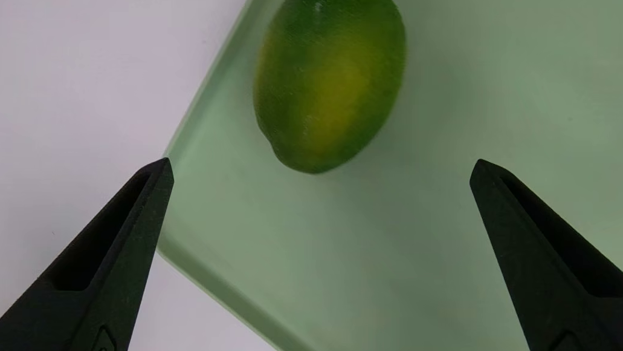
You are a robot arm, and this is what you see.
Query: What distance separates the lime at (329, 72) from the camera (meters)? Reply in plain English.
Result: 0.156 meters from the camera.
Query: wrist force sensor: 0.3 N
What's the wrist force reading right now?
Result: 0.3 N
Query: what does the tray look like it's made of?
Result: Probably plastic
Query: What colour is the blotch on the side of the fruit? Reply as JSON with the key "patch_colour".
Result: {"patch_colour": "yellow"}
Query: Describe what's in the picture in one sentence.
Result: A rounded fruit sits in a pale green tray on a white surface, with two dark gripper fingers reaching in from the lower corners.
